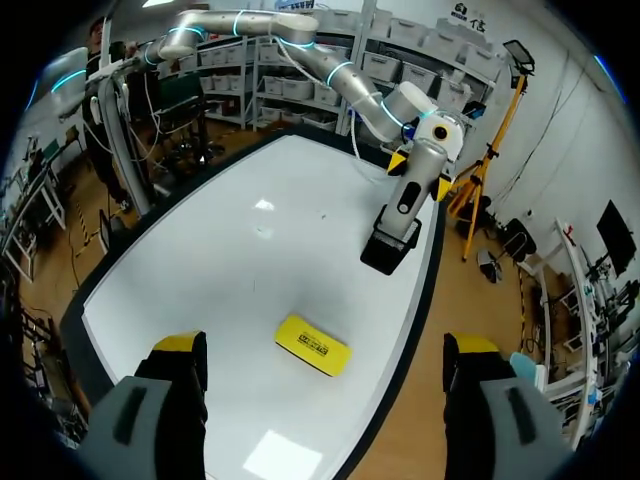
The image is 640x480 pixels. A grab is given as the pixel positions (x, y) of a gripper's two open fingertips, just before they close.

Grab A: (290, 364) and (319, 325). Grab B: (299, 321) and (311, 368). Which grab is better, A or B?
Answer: A

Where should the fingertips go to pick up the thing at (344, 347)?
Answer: [[298, 367], [324, 329]]

